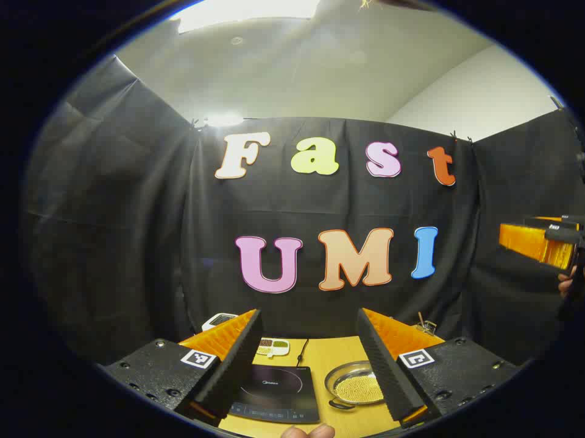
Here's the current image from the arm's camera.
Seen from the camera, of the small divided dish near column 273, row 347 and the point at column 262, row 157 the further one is the point at column 262, row 157.
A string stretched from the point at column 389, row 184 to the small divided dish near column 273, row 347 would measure 1.000 meters.
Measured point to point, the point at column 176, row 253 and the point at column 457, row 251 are 1.432 meters apart.
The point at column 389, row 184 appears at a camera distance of 0.805 meters.
